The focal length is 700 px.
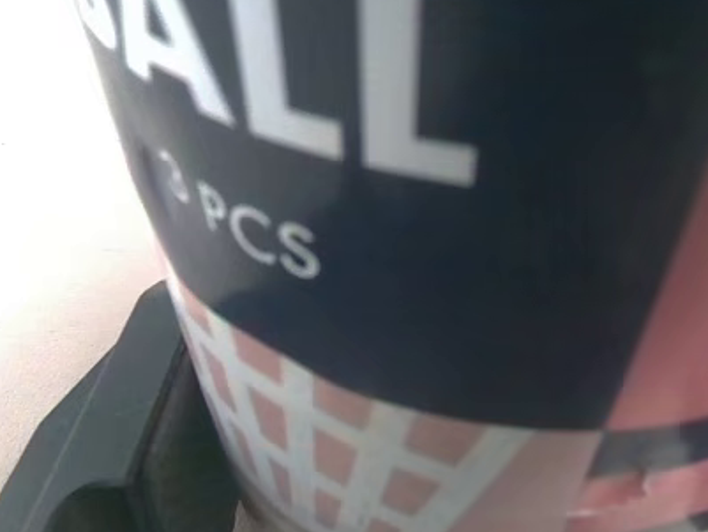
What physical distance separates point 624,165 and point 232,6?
25mm

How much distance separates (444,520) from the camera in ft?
0.182

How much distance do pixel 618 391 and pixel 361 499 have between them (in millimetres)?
22

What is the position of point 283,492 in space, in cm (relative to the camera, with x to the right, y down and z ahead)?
(-0.6, 2.0, 6.1)

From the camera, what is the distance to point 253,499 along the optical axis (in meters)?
0.067

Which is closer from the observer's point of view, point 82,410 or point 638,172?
point 638,172

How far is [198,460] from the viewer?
2.63 inches

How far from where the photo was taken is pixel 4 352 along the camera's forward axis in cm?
10.8

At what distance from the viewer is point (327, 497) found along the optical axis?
0.058m

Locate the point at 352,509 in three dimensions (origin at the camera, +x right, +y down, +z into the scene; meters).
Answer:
(0.000, 0.020, 0.058)

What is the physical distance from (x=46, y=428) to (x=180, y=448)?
1.1cm

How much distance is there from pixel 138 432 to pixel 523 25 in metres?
0.045

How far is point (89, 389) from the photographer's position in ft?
0.213

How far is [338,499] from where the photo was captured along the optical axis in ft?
0.190

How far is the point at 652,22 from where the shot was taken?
3.5 centimetres

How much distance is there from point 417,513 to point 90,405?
0.097 feet

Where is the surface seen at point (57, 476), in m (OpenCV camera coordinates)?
(-0.024, 0.017, 0.058)

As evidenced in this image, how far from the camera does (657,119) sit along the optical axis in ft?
0.125
